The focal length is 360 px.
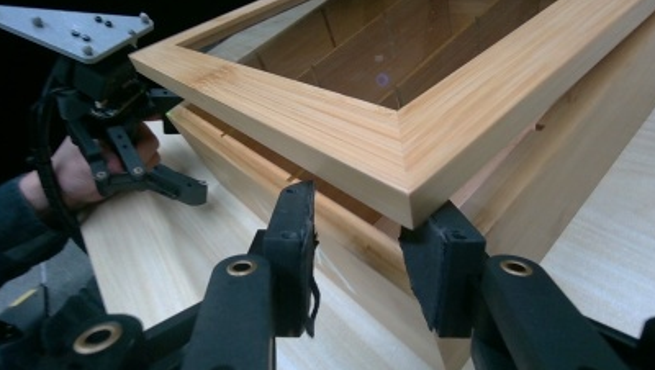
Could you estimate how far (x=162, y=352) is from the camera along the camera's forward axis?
0.208ft

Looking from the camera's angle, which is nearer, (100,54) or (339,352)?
(339,352)

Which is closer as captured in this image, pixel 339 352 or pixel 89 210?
pixel 339 352

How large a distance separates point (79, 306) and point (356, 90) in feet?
1.013

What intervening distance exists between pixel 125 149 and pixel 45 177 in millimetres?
95

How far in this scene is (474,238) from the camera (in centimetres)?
6.9

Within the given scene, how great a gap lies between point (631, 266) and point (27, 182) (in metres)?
0.424

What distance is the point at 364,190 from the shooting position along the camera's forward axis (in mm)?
82

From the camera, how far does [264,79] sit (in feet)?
0.493

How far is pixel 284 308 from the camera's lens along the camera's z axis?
7.5cm

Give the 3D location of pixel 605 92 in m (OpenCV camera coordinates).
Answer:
(0.096, -0.032, 0.121)

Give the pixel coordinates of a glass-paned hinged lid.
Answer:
(406,144)

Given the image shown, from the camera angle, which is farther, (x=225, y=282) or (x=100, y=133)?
(x=100, y=133)

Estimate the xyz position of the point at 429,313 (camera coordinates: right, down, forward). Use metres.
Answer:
(0.022, 0.028, 0.076)

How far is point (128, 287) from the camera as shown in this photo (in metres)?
0.255

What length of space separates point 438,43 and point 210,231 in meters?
0.235

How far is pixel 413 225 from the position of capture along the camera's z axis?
75 millimetres

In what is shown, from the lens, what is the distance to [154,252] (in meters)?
0.271
